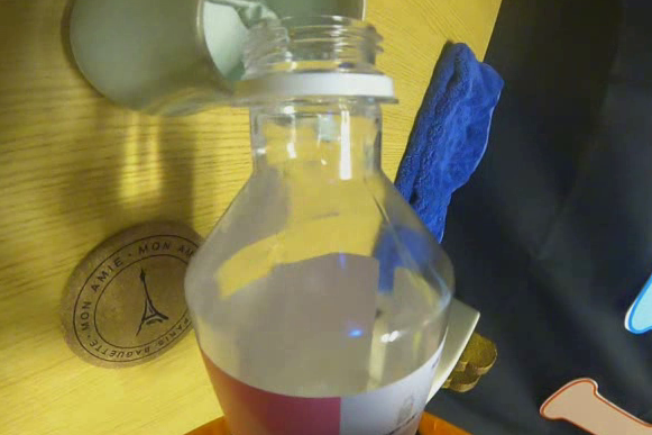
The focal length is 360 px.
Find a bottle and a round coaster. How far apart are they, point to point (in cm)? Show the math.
Bottle: pixel (318, 271), depth ≈ 6.7 cm
Round coaster: pixel (124, 299), depth ≈ 17.7 cm
Gap in the image plane ≈ 11.3 cm
Depth gap = 17.7 - 6.7 = 11.0 cm
Total distance = sqrt(gap in the image plane^2 + depth gap^2) = sqrt(11.3^2 + 11.0^2) = 15.8 cm
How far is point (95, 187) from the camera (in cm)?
14.3
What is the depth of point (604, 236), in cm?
36.9
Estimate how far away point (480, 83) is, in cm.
34.7
